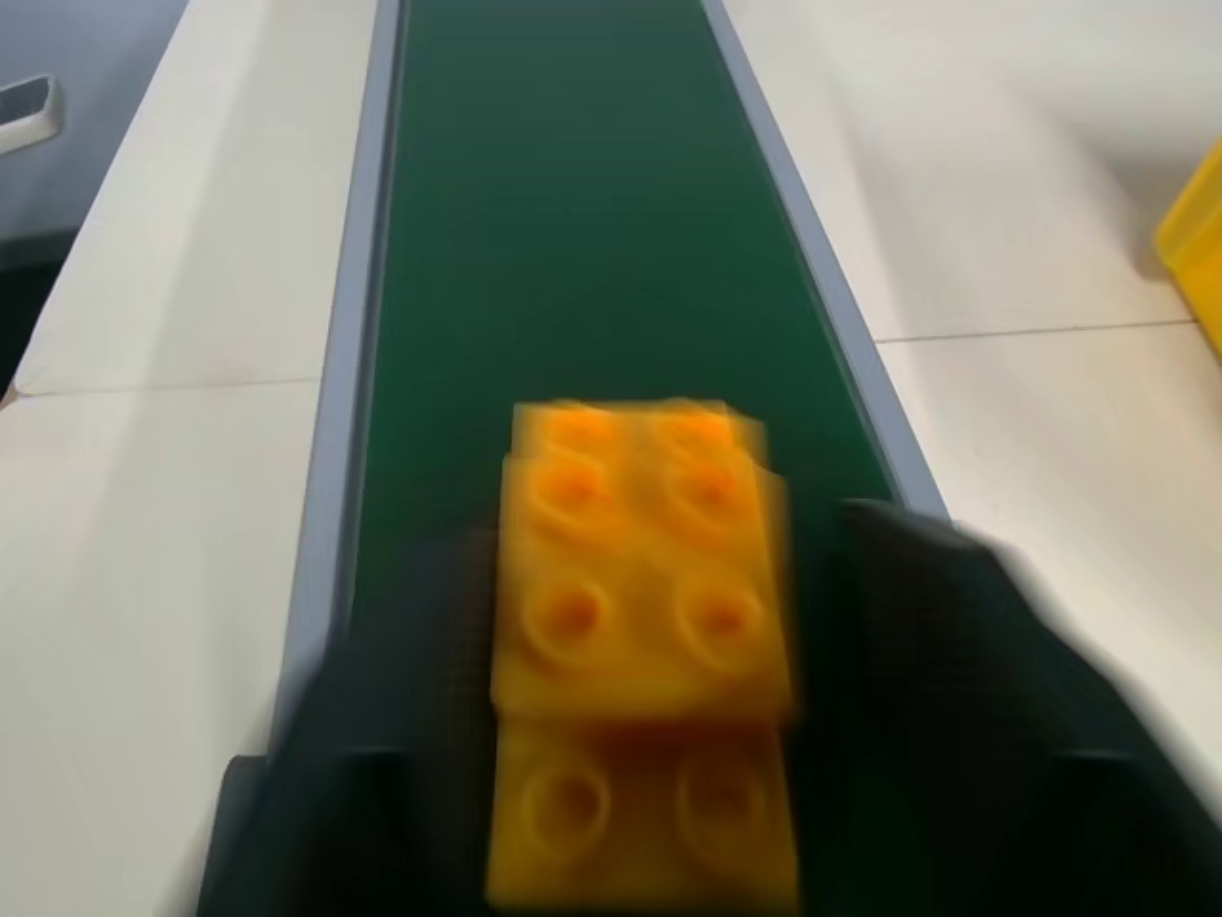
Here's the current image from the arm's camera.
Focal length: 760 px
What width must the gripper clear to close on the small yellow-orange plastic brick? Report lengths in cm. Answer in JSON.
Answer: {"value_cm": 3.3}
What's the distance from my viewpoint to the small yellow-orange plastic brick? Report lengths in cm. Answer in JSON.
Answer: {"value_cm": 8.3}
